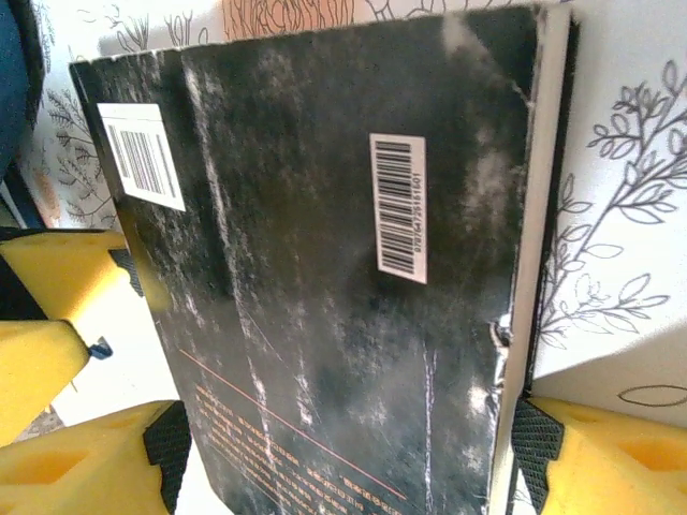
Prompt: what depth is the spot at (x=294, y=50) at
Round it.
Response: Approximately 7 centimeters.

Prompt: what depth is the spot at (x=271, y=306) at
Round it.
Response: Approximately 11 centimeters.

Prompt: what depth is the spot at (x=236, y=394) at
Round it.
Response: Approximately 14 centimeters.

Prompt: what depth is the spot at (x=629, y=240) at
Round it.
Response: Approximately 7 centimeters.

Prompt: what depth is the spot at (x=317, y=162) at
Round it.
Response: Approximately 8 centimeters.

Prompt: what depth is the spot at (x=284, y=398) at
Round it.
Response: Approximately 12 centimeters.

